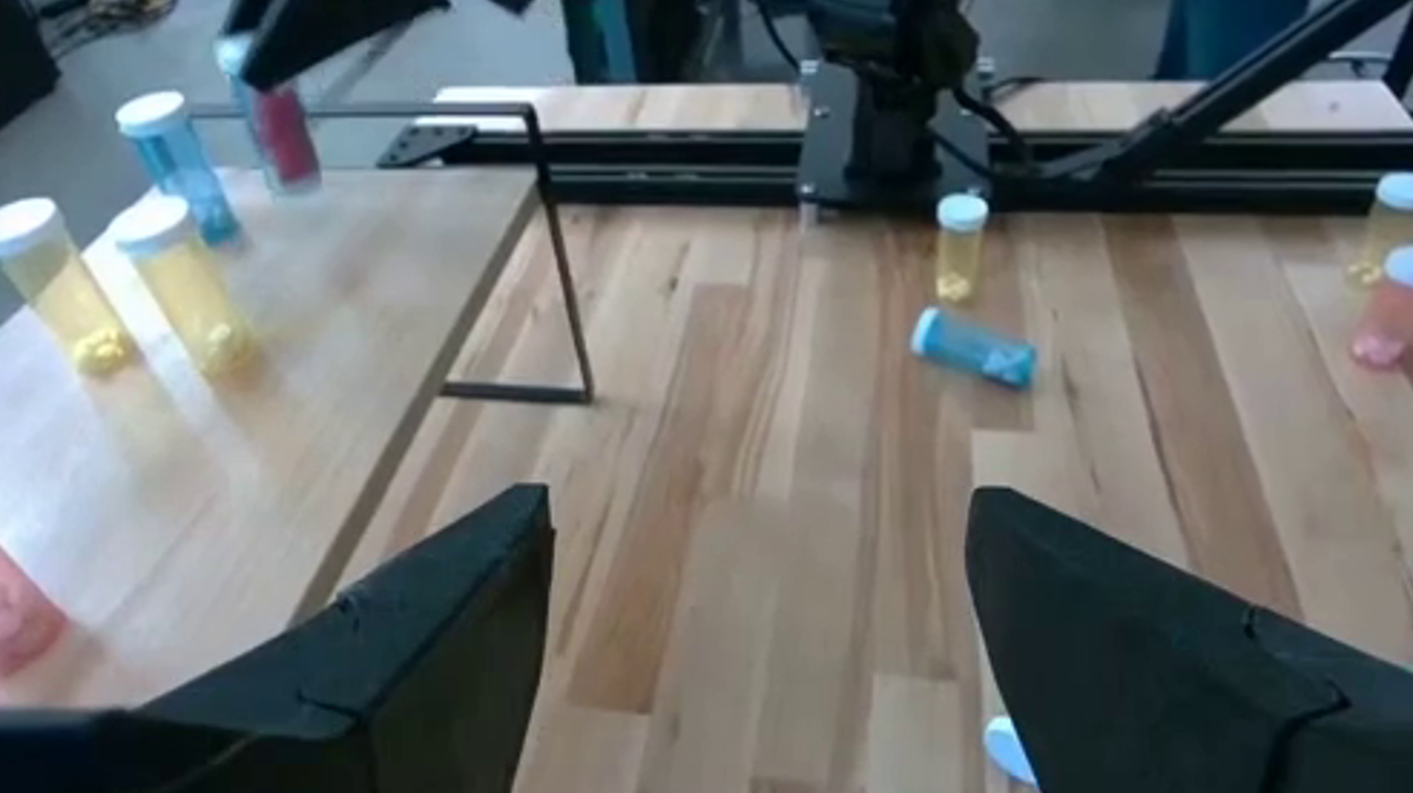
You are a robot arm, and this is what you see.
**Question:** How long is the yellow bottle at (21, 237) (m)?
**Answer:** 0.067 m

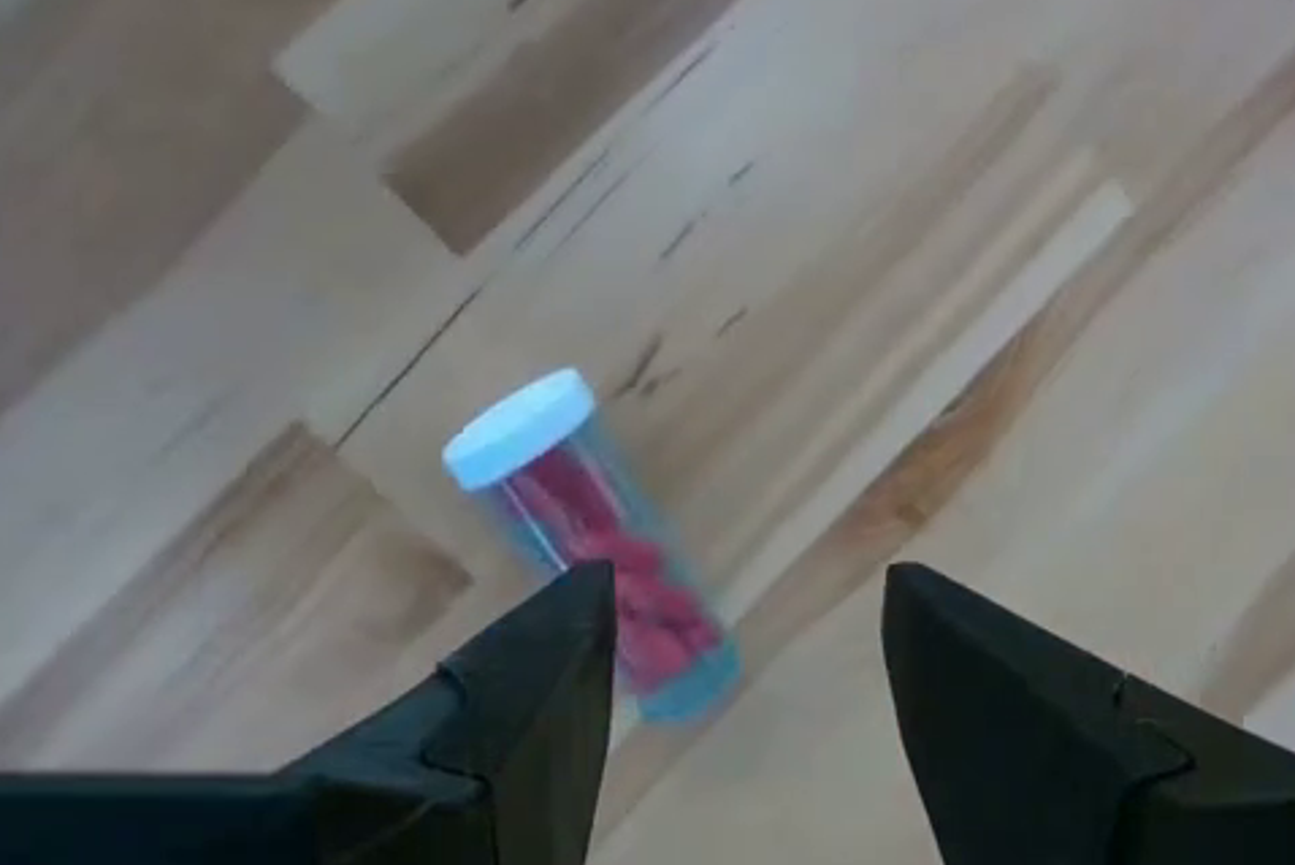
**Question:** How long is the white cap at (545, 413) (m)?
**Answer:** 0.028 m

